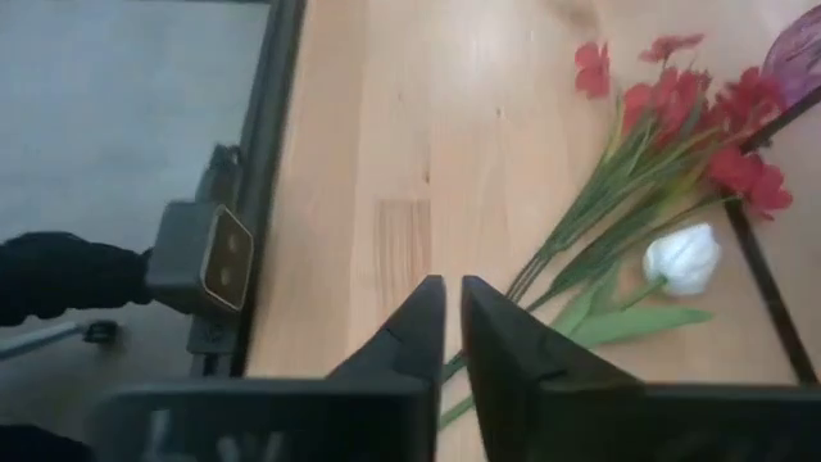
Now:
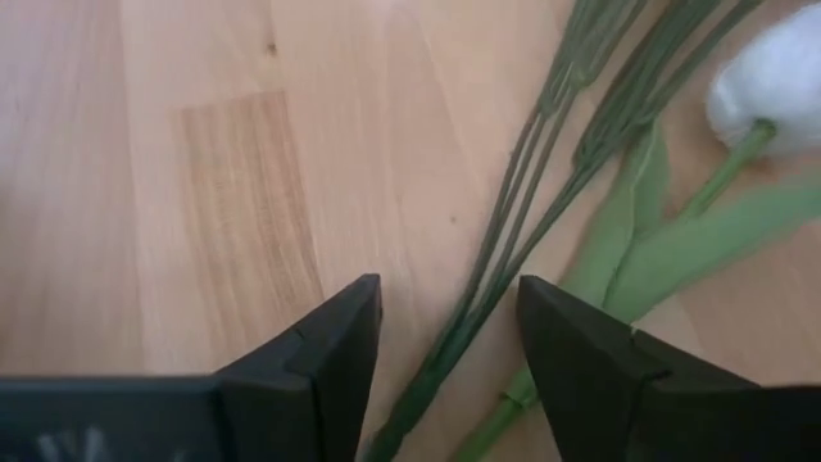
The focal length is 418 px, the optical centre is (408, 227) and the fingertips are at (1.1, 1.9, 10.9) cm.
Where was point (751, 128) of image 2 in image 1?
[659, 279]
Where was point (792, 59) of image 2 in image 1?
[679, 252]
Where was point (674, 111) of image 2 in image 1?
[629, 257]
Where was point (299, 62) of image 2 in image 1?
[439, 189]
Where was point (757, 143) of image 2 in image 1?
[657, 285]
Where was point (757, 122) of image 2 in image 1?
[660, 276]
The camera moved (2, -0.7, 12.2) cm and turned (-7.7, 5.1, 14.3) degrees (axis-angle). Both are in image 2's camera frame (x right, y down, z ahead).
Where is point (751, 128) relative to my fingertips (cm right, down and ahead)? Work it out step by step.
Match in image 1: (659, 279)
Lens distortion: small
Corrected for the turn = (659, 279) rotated by (7.7, -5.1, -14.3) degrees = (610, 166)
Disparity in x = 610 - 751 = -141 px
Pixels from centre = 610 - 408 = 202 px
Depth = (focal length * move right - pixels from centre * move ahead) / disparity = (418 * 2 - 202 * 12.2) / (-141) = (836 - 2464.4) / (-141) = -1628.4 / (-141) = 11.5 cm
Right of the camera = (x - centre x) * depth / focal length = (751 - 408) * 11.5 / 418 = 9.4 cm
Down from the camera = (y - centre y) * depth / focal length = (128 - 227) * 11.5 / 418 = -2.7 cm
Offset = (right, down, depth) - fingertips = (9.4, -2.7, 11.5) - (1.1, 1.9, 10.9) = (8.3, -4.6, 0.6) cm
Between the fingers? no
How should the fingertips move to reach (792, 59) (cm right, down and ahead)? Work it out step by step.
Match in image 1: (679, 252)
Lens distortion: small
Corrected for the turn = (679, 252) rotated by (7.7, -5.1, -14.3) degrees = (623, 136)
Disparity in x = 623 - 792 = -169 px
Pixels from centre = 623 - 408 = 215 px
Depth = (focal length * move right - pixels from centre * move ahead) / disparity = (418 * 2 - 215 * 12.2) / (-169) = (836 - 2623) / (-169) = -1787 / (-169) = 10.6 cm
Right of the camera = (x - centre x) * depth / focal length = (792 - 408) * 10.6 / 418 = 9.7 cm
Down from the camera = (y - centre y) * depth / focal length = (59 - 227) * 10.6 / 418 = -4.3 cm
Offset = (right, down, depth) - fingertips = (9.7, -4.3, 10.6) - (1.1, 1.9, 10.9) = (8.6, -6.2, -0.3) cm
Between the fingers? no
